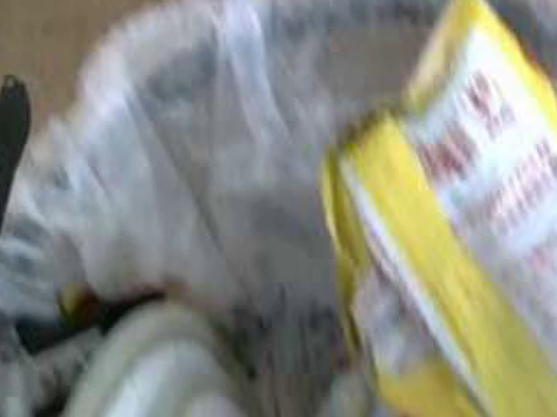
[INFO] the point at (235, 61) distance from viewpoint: 0.185 m
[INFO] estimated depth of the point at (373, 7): 0.192 m
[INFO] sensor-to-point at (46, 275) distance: 0.180 m
